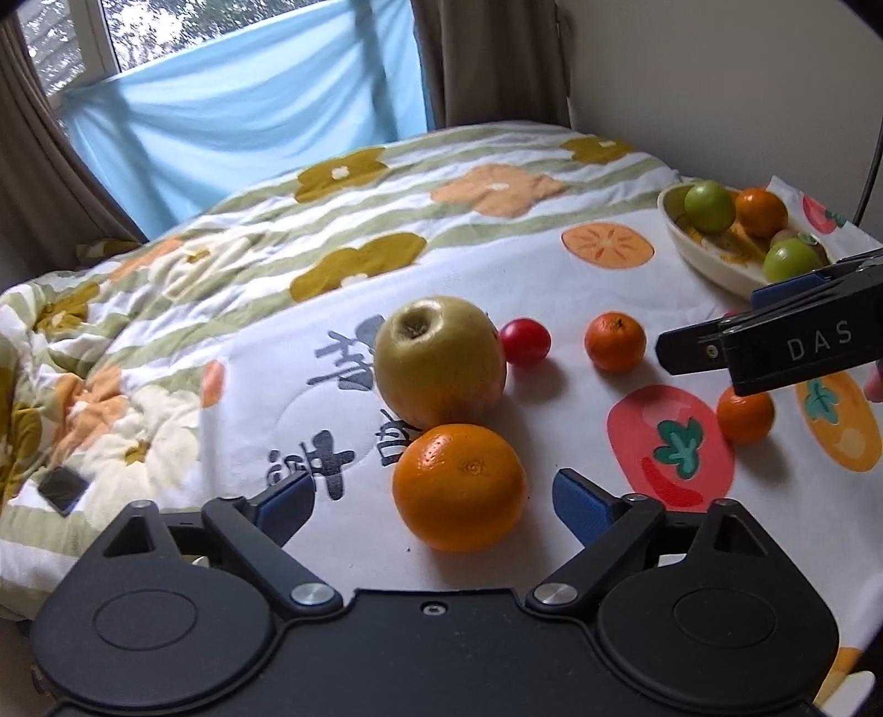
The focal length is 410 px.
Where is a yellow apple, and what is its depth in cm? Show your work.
Location: (440, 369)
Endpoints: (373, 372), (504, 350)
Apparent size = √((504 − 373)² + (372 − 350)²) = 133 px
Actual size ≈ 6.8 cm
Distance from the camera = focal length × actual size ÷ apparent size = 410 × 6.8 ÷ 133 = 21.0 cm
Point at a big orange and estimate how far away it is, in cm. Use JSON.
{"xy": [459, 486], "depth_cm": 15.8}
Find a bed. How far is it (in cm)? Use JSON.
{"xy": [497, 287], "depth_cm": 31.0}
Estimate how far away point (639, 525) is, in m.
0.083
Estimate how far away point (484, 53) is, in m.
1.095
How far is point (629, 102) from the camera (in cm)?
98.5
